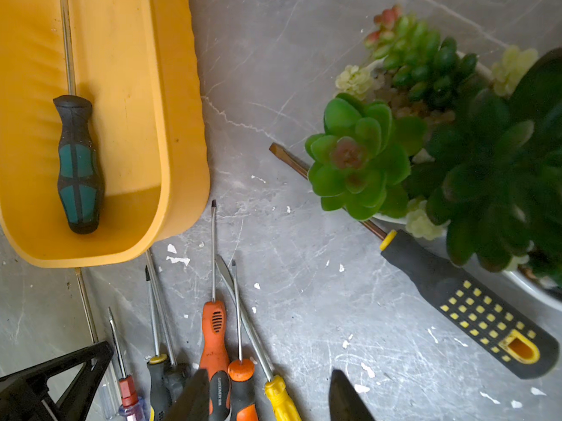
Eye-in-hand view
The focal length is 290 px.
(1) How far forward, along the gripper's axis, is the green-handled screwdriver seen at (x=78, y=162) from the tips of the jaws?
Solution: ~17.5 cm
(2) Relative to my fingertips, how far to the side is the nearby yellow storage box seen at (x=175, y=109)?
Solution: 5.3 cm to the left
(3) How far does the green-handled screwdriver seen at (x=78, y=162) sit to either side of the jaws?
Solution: 15.5 cm to the left
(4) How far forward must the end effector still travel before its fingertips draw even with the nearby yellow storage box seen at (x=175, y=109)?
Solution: ~12.7 cm
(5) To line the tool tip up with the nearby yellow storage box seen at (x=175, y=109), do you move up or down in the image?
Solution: up
